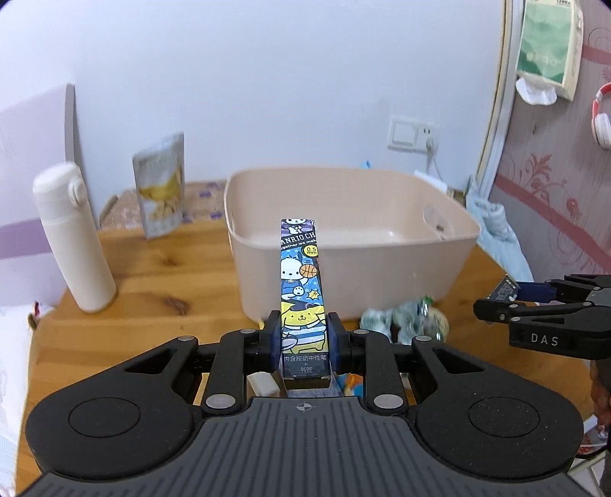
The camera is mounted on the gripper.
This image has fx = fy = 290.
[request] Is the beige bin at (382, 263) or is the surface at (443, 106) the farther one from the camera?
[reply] the surface at (443, 106)
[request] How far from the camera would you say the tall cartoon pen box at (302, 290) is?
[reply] 0.141m
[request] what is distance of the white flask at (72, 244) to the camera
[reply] 0.234m
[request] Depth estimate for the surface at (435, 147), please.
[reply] 0.730m
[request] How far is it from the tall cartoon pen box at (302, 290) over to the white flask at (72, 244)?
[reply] 0.269m
